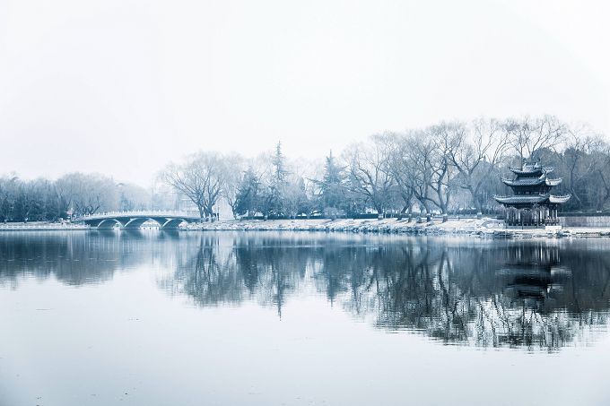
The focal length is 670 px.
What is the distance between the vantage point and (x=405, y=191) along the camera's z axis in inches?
3039

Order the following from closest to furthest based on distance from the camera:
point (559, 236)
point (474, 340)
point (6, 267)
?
1. point (474, 340)
2. point (6, 267)
3. point (559, 236)

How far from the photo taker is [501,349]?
14.5 metres

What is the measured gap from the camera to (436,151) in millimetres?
70375

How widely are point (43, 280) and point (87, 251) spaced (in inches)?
746

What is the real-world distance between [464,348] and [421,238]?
1683 inches

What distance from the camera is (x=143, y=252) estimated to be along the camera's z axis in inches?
1817

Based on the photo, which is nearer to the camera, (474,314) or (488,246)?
(474,314)

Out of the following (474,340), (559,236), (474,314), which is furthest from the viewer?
(559,236)

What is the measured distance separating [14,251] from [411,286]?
33316mm

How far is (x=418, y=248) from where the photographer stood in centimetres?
4397

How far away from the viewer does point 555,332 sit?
52.7ft

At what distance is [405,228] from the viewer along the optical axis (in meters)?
70.5

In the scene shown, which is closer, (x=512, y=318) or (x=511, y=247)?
(x=512, y=318)

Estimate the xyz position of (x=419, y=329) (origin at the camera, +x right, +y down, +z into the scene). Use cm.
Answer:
(282, 312, 1664)

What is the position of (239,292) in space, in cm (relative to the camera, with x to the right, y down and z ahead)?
(-236, 321, 2412)

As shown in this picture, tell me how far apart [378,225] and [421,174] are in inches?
295

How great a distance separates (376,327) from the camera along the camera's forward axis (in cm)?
1717

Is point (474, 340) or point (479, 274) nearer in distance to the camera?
point (474, 340)

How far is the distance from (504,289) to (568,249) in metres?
19.9

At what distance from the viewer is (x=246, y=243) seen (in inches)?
2202

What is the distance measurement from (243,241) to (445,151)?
76.1 feet

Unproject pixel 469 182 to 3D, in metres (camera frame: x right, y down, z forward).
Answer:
(17.01, -2.13, 69.75)
